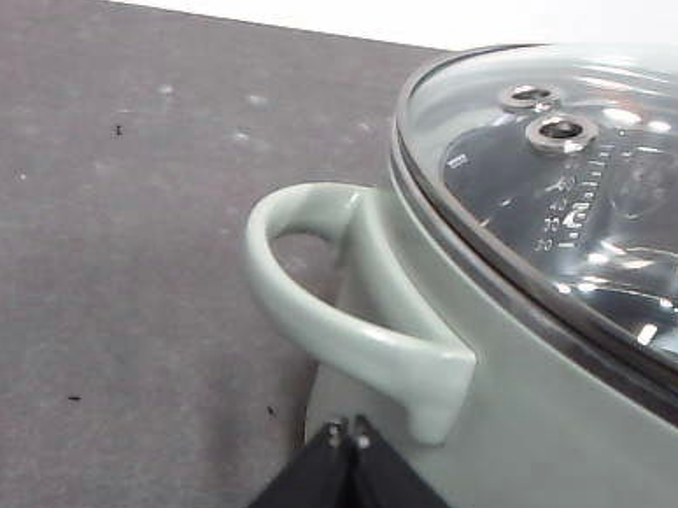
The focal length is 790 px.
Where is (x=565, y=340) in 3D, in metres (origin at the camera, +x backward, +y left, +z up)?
(-0.154, -0.044, -0.017)

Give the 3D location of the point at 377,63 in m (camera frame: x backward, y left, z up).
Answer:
(-0.722, -0.035, 0.171)

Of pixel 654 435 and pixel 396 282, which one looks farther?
pixel 396 282

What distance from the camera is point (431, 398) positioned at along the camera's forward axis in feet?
0.574

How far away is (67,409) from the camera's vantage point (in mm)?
289

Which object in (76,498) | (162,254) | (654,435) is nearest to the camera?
(654,435)

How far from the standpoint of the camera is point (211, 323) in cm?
34.8

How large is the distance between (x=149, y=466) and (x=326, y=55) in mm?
512

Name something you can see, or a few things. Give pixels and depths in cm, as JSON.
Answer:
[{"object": "lid", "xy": [650, 228], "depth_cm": 30.0}]

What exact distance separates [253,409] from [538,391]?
0.551 ft

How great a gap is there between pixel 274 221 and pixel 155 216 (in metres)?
0.231

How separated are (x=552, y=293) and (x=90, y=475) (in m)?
0.178

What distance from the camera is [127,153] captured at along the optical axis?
0.472 m

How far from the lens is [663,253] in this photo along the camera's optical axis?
304 millimetres

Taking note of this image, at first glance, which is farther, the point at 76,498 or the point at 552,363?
the point at 76,498

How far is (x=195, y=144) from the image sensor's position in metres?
0.503

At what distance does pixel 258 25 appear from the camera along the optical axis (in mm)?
751

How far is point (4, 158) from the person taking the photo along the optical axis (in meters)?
0.439
